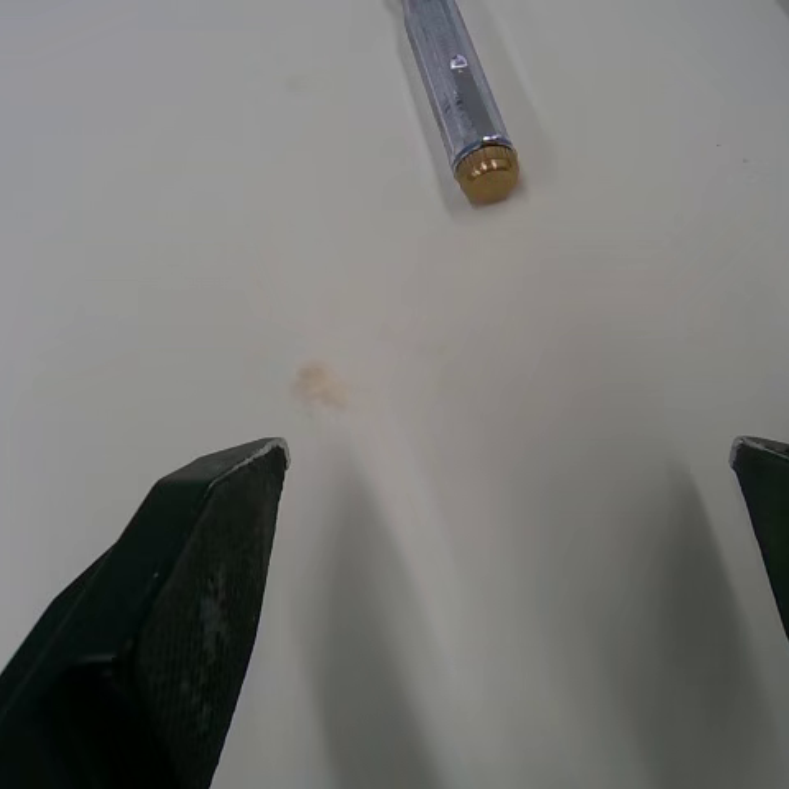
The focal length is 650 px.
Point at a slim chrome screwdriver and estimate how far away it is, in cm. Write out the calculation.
Location: (466, 91)
Endpoints: (430, 109), (488, 86)
Size in the image = √((488 - 430)² + (109 - 86)²) = 62 px
Physical size ≈ 1.5 cm
Depth = focal length × physical size / size in the image = 650 × 1.5 / 62 = 15.7 cm
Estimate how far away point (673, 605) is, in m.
0.113
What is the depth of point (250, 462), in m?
0.087
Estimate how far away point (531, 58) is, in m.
0.159
